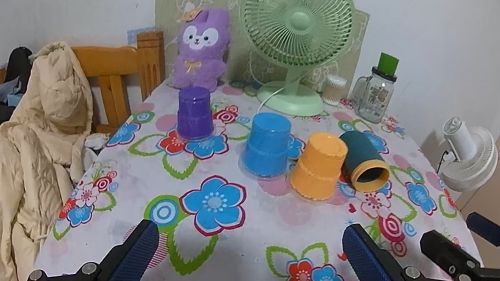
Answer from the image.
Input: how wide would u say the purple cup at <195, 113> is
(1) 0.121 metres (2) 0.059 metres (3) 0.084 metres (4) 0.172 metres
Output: 2
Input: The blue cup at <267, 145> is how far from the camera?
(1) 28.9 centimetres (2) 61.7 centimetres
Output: 1
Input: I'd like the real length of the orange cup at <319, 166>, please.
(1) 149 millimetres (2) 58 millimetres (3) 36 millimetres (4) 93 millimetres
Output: 4
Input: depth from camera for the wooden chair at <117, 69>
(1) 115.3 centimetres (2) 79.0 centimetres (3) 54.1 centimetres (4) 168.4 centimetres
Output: 3
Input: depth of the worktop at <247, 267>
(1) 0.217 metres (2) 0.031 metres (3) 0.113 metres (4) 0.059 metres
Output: 1
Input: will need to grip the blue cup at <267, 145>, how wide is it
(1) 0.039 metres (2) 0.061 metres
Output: 2
